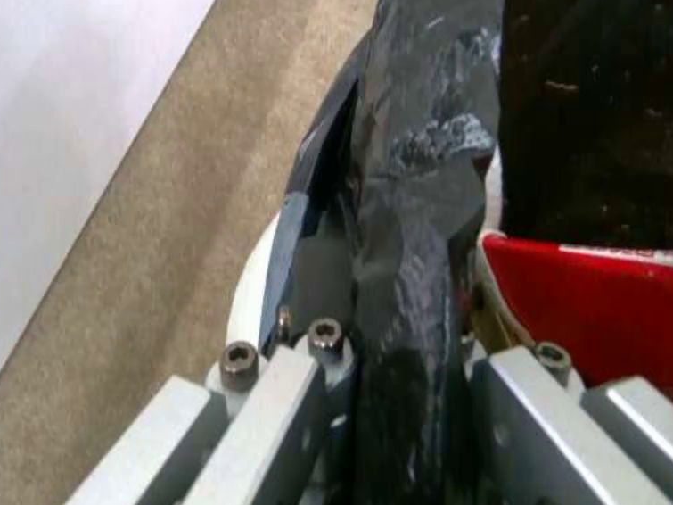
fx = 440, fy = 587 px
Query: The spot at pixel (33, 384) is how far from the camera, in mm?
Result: 434 millimetres
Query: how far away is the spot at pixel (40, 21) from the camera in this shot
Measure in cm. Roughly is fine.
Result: 31 centimetres
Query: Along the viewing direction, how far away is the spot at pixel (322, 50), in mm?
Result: 671 millimetres
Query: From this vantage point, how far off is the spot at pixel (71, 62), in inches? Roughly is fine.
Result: 14 inches
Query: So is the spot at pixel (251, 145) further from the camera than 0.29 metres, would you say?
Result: yes
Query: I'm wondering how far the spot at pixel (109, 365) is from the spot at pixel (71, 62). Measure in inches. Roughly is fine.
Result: 9 inches
